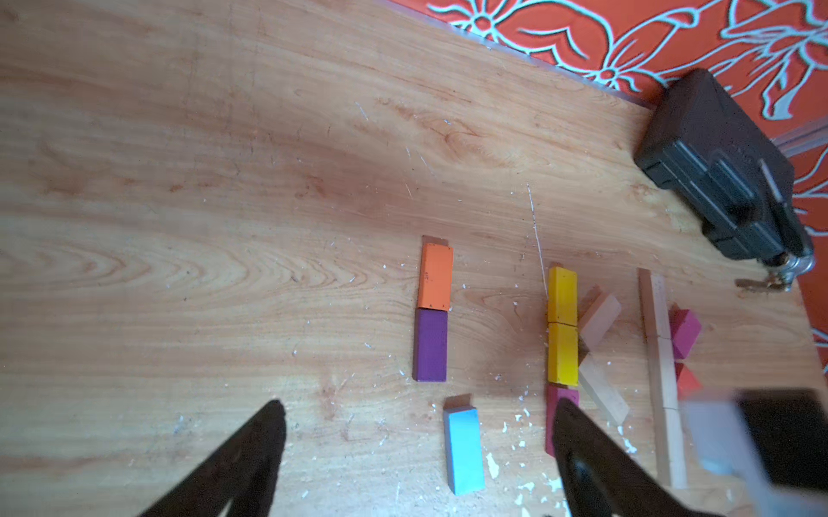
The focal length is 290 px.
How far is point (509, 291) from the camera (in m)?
0.323
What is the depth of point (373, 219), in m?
0.293
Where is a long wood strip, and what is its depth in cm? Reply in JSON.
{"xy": [661, 357], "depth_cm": 35.6}
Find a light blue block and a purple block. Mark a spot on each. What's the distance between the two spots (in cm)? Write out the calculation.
Light blue block: pixel (463, 448), depth: about 25.4 cm
Purple block: pixel (431, 344), depth: about 26.8 cm
Gap across the image: about 8.6 cm
Depth gap = 26.8 - 25.4 = 1.4 cm
Straight-line distance = sqrt(gap across the image^2 + depth gap^2) = sqrt(8.6^2 + 1.4^2) = 8.7 cm
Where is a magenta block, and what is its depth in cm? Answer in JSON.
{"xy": [683, 331], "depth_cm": 37.7}
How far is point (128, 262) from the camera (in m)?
0.221
